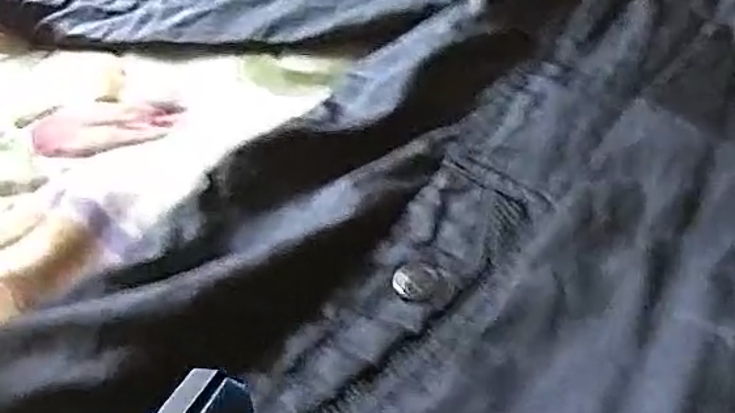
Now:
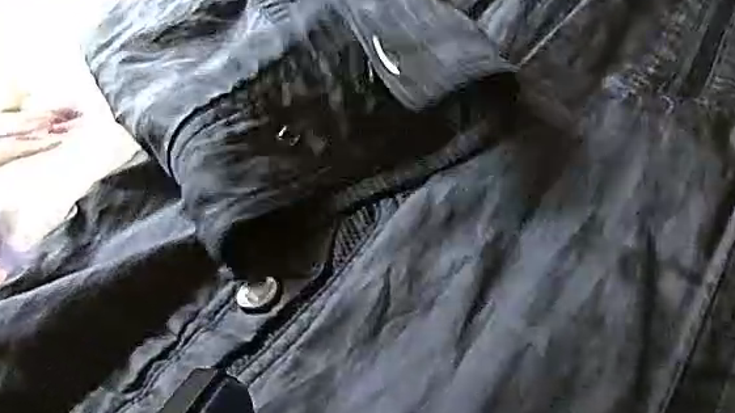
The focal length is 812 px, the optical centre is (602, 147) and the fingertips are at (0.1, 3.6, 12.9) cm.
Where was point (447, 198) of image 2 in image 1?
[607, 204]
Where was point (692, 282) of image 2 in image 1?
out of view
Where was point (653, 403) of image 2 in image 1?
out of view
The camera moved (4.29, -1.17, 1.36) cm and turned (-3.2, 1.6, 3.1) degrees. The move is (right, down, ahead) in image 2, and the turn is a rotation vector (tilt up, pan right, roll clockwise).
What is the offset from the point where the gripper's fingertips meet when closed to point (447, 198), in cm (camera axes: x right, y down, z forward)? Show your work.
Same point in image 1: (607, 204)
Lens distortion: small
With the camera's turn undone = (607, 204) rotated by (3.2, -1.6, -3.1) degrees = (586, 159)
Parallax in x = 586 - 447 = 139 px
Pixels from centre = 586 - 602 = -16 px
Depth = (focal length * move right - pixels from centre * move ahead) / parallax = (812 * 4.29 - (-16) * 1.36) / 139 = (3483.48 - (-21.76)) / 139 = 3505.24 / 139 = 25.2 cm
Right of the camera = (x - centre x) * depth / focal length = (447 - 602) * 25.2 / 812 = -4.8 cm
Down from the camera = (y - centre y) * depth / focal length = (198 - 147) * 25.2 / 812 = 1.6 cm
Offset = (right, down, depth) - fingertips = (-4.8, 1.6, 25.2) - (0.1, 3.6, 12.9) = (-4.9, -2.0, 12.3) cm
Between the fingers? no
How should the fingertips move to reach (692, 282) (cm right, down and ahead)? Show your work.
Same point in image 1: out of view, so can't triangulate
Estimated depth: about 21.2 cm
Right of the camera = (x - centre x) * depth / focal length = (692 - 602) * 21.2 / 812 = 2.3 cm
Down from the camera = (y - centre y) * depth / focal length = (282 - 147) * 21.2 / 812 = 3.5 cm
Offset = (right, down, depth) - fingertips = (2.3, 3.5, 21.2) - (0.1, 3.6, 12.9) = (2.2, -0.1, 8.3) cm
Between the fingers? no
